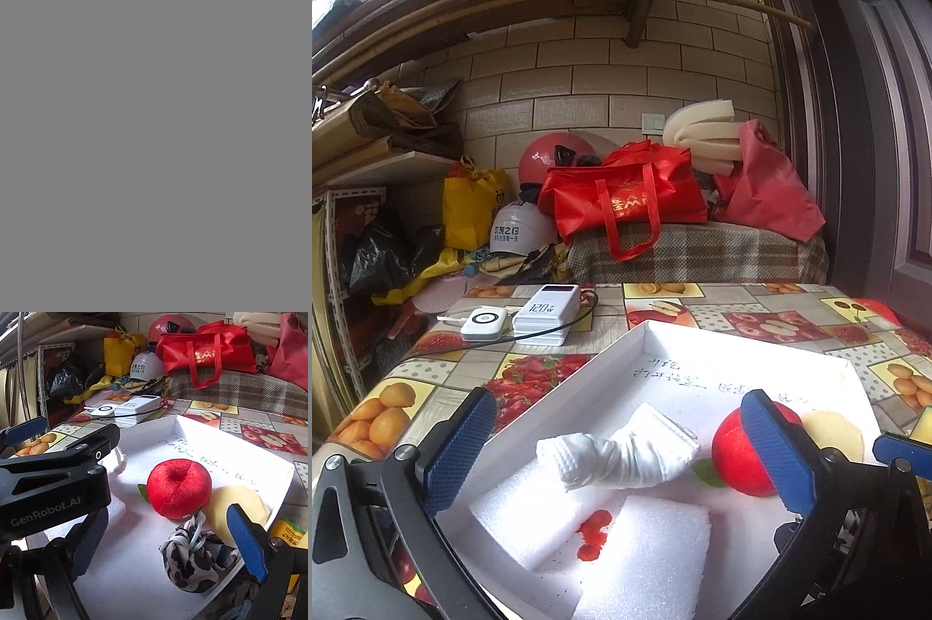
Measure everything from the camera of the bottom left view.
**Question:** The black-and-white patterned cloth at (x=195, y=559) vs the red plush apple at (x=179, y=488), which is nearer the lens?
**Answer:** the black-and-white patterned cloth

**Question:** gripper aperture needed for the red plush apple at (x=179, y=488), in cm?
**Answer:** 6.6 centimeters

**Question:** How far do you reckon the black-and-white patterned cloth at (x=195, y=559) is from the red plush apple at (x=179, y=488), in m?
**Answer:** 0.068 meters

